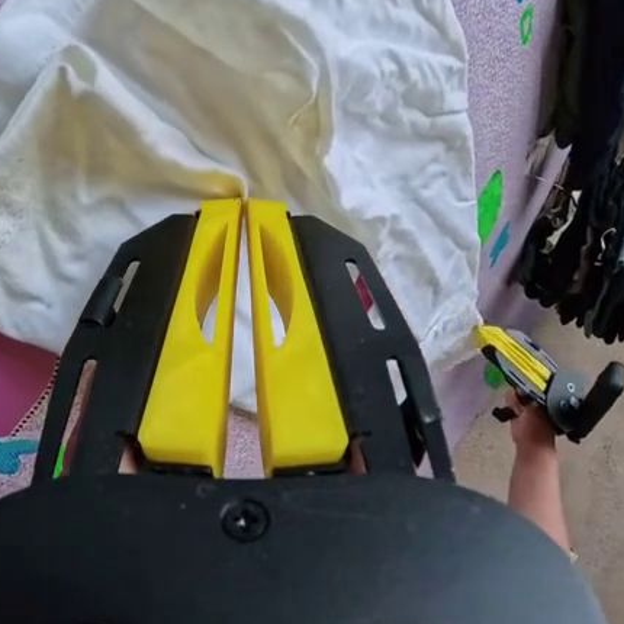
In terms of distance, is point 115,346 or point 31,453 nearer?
point 115,346

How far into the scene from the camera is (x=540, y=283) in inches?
35.30

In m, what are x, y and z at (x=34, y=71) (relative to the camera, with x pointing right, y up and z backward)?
(-0.076, 0.062, -0.081)

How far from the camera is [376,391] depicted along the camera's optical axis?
0.258 ft

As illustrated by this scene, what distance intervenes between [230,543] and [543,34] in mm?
583

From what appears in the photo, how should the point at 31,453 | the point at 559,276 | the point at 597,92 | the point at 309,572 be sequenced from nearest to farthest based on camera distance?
the point at 309,572, the point at 31,453, the point at 597,92, the point at 559,276

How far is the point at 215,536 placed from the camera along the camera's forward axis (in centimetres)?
5.2

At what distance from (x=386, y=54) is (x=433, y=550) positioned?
7.83 inches

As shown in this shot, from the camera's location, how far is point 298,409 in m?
0.075

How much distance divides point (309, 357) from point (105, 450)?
42 millimetres

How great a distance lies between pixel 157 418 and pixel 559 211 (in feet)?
3.065

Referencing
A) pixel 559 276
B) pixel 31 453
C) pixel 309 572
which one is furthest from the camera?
pixel 559 276

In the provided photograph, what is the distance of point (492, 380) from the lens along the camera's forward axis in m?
1.120

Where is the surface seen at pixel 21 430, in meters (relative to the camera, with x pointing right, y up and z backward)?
(-0.132, -0.063, -0.160)

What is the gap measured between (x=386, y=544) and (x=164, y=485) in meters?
0.032

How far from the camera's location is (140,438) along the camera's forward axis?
0.221ft

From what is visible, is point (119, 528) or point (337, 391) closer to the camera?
point (119, 528)

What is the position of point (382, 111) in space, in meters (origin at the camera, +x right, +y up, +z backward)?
(0.040, 0.105, -0.199)

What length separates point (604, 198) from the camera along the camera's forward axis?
0.722 metres

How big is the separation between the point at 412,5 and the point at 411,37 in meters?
0.018

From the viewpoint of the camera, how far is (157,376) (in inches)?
2.98

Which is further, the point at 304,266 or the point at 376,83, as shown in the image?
the point at 376,83

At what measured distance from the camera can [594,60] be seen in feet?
1.447
